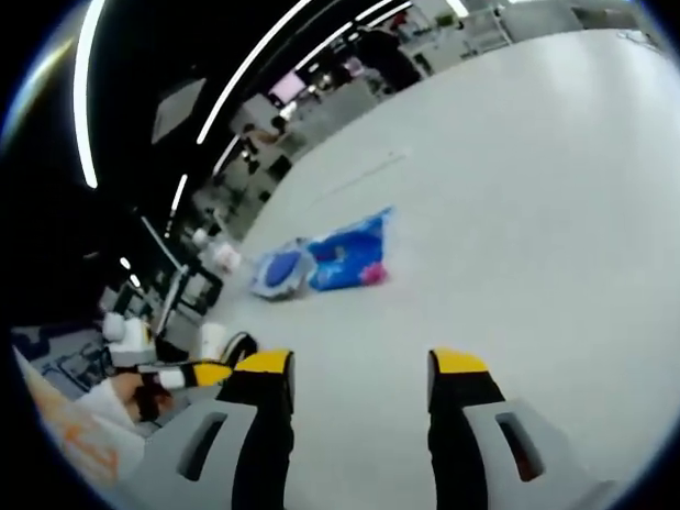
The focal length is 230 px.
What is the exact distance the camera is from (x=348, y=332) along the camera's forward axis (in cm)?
23.4

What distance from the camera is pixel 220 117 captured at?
3403mm

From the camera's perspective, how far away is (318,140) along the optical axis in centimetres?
112.3

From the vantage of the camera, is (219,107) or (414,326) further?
(219,107)

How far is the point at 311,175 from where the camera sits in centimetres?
74.3

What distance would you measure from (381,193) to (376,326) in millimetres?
220

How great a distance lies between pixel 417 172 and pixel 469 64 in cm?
62.6

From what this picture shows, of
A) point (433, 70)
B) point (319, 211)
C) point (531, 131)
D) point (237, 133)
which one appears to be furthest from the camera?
point (237, 133)

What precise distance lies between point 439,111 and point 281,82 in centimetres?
361.3

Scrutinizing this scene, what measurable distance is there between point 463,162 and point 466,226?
0.387ft

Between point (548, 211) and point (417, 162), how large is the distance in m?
0.23

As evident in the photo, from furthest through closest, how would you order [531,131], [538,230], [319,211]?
[319,211]
[531,131]
[538,230]

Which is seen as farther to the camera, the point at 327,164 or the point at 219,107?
the point at 219,107

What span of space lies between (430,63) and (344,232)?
297.0 cm

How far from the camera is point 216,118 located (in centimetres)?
339.3

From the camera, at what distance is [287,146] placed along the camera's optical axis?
2717 millimetres

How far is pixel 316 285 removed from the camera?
0.31 meters

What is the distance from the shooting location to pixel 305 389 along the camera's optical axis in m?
0.22

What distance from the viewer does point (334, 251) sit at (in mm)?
311

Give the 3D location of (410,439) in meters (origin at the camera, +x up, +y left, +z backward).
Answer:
(-0.136, -0.048, -0.125)

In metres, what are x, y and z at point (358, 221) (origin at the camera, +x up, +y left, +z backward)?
(0.051, -0.029, -0.354)

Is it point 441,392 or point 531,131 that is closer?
point 441,392

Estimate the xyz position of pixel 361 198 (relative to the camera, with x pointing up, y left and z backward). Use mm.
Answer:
(97, -37, -391)
